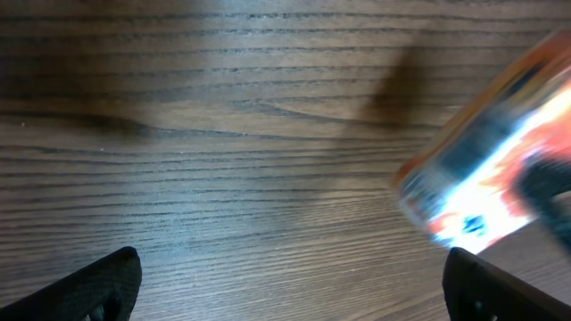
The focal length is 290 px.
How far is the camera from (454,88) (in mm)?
161

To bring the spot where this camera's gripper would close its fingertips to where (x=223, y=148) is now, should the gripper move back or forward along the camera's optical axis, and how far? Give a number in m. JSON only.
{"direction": "forward", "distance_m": 0.038}

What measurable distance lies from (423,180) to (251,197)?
8.1 cm

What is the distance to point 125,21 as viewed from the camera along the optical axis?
0.101 meters

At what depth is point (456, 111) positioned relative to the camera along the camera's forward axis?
0.168 metres

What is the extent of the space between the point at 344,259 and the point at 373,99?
0.357 feet

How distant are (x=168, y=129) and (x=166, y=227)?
0.167ft

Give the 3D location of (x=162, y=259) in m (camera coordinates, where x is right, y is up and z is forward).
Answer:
(-0.064, -0.050, 0.148)

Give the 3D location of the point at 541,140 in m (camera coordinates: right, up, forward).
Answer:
(0.090, 0.007, 0.102)

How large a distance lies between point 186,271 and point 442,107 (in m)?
0.170

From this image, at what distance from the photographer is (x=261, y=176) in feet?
0.479

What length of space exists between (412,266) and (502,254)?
108 millimetres

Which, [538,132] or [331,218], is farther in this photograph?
[331,218]

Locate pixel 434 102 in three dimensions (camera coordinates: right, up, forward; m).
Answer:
(0.083, 0.033, 0.161)

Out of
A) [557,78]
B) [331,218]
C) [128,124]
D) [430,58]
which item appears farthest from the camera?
[331,218]

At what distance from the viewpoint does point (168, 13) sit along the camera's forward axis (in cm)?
10.4

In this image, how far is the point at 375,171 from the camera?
16.9cm

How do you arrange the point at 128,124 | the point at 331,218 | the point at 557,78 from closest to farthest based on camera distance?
1. the point at 557,78
2. the point at 128,124
3. the point at 331,218

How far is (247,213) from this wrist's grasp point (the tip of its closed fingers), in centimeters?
6.1

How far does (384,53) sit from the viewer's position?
5.45 inches

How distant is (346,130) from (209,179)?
0.073 m

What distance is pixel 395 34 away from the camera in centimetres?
13.6

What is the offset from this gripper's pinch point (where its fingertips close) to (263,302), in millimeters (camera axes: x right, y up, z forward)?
(-14, -58, 92)

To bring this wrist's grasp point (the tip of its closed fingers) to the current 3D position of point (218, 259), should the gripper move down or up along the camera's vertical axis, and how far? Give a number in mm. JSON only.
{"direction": "down", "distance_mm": 20}

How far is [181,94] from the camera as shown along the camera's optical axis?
0.385ft

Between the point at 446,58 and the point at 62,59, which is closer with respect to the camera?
the point at 62,59

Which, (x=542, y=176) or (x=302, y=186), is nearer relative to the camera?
(x=542, y=176)
